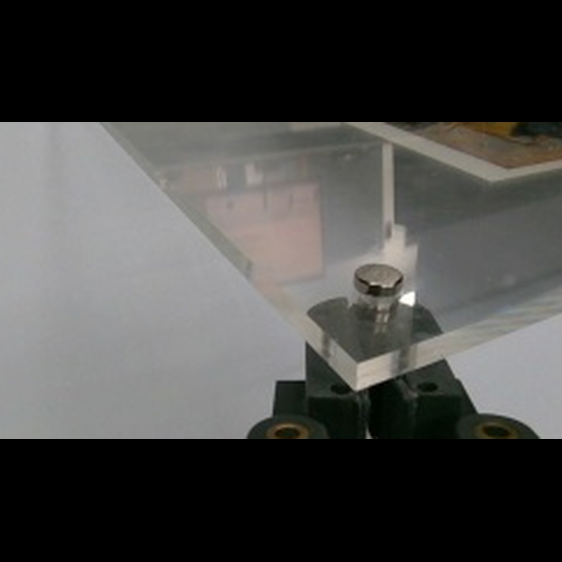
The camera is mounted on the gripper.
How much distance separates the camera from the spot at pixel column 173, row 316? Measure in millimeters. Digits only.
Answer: 161
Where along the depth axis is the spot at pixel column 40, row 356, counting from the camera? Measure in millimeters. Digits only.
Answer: 144
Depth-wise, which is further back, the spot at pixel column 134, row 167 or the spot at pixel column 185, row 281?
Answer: spot at pixel column 134, row 167
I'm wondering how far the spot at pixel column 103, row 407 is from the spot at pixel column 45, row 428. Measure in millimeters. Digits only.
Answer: 15
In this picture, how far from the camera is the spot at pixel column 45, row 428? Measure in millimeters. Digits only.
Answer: 129
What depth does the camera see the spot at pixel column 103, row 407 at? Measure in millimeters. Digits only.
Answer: 135
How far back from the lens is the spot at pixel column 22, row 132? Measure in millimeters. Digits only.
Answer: 225
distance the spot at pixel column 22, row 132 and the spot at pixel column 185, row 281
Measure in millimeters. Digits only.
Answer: 112
